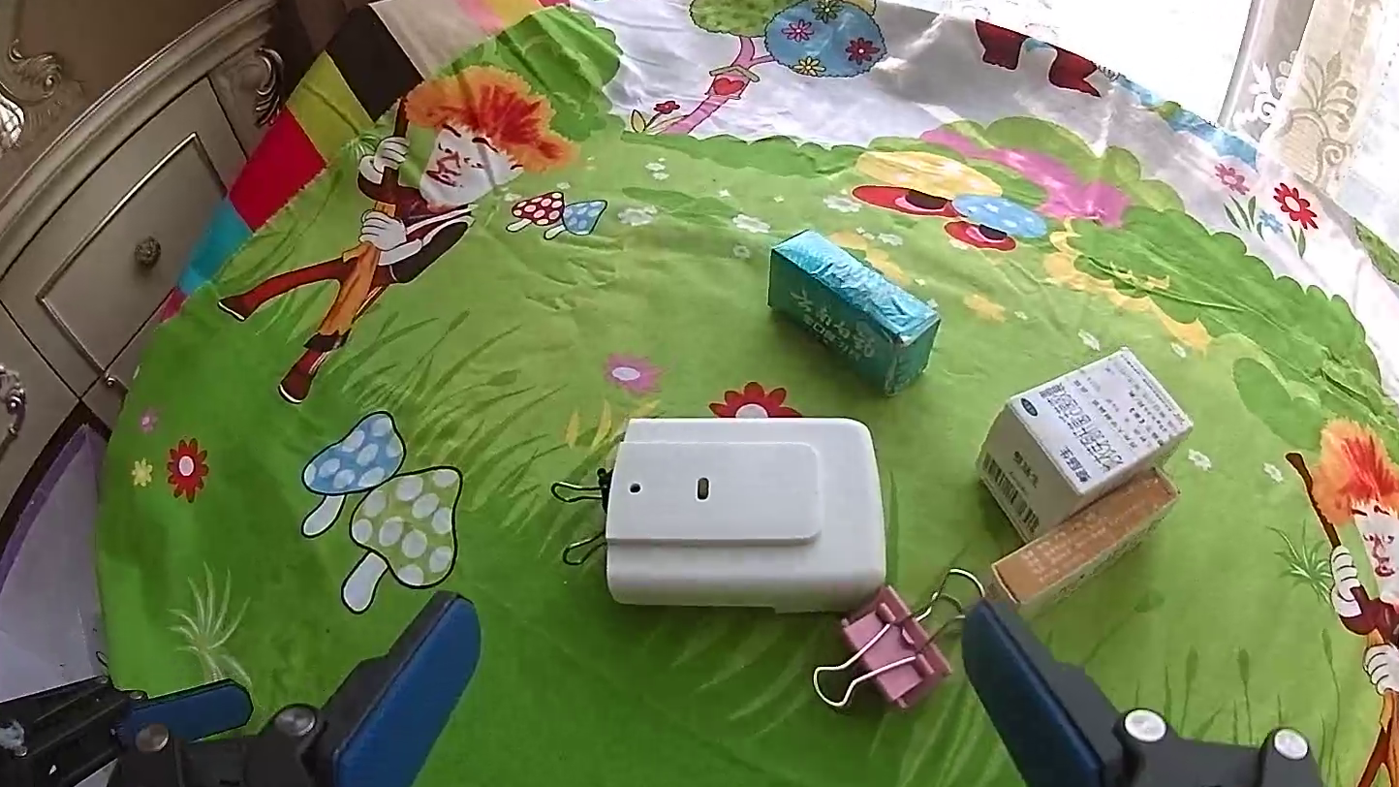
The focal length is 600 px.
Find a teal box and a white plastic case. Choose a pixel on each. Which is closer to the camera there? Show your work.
Teal box: pixel (850, 310), depth ≈ 21.6 cm
White plastic case: pixel (748, 523), depth ≈ 17.0 cm
Compare the depths: 17.0 < 21.6
Answer: white plastic case
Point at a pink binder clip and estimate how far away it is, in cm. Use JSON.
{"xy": [893, 661], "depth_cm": 14.9}
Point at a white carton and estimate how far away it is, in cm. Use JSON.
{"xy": [1082, 441], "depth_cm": 16.0}
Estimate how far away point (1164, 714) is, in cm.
14.1
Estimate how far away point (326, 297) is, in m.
0.29
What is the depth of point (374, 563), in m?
0.20
